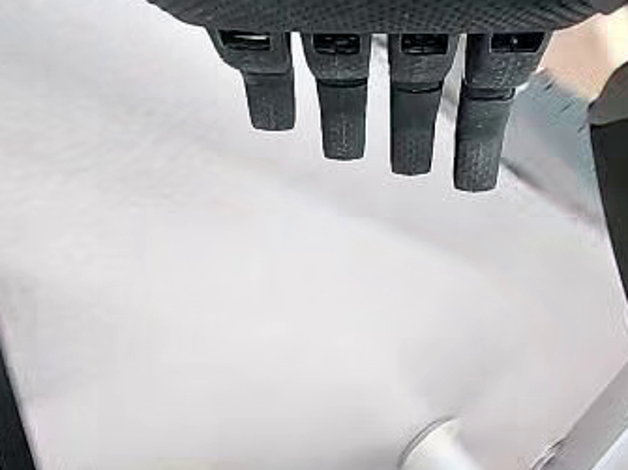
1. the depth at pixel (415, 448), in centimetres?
178.5 cm
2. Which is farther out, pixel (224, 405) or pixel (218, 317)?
pixel (224, 405)
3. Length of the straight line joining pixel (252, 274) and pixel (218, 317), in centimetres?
9.2 cm
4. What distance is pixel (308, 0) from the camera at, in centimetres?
7.3 cm
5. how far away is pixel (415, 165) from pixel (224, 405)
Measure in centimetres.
101.5 cm
